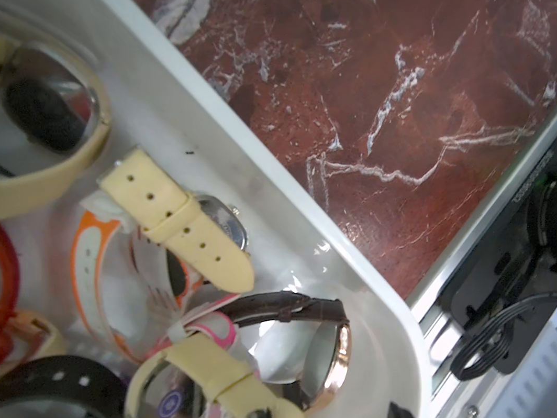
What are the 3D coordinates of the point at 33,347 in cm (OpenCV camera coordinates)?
(-8.8, 4.8, 14.1)

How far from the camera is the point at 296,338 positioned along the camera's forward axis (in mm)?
163

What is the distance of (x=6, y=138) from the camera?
0.146 metres

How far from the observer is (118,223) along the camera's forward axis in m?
0.129

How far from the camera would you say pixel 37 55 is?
13.1 centimetres

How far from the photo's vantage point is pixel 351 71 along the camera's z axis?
0.185 meters

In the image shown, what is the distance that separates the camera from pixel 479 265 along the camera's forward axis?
7.73 inches

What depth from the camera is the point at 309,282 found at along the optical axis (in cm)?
16.3

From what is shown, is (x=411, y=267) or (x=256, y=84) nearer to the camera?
(x=256, y=84)

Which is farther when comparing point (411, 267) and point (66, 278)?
point (411, 267)

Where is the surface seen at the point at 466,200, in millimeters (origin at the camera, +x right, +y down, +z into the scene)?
(116, -5, 202)

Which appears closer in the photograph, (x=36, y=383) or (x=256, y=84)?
(x=36, y=383)

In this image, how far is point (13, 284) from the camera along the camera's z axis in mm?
143

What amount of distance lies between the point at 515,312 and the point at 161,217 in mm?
194

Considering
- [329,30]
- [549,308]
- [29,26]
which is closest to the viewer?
[29,26]

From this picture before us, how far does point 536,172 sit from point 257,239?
18.4cm

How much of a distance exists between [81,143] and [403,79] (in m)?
0.156

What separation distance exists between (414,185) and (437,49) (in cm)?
7.5

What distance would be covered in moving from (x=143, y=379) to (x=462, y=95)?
209mm

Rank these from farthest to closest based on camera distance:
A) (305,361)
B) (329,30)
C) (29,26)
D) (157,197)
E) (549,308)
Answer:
(549,308) > (329,30) > (305,361) > (29,26) > (157,197)

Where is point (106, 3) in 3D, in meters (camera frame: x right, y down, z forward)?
(-0.043, -0.049, 0.100)

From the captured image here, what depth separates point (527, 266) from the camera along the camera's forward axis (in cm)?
20.0

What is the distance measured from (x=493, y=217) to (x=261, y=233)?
5.88 inches
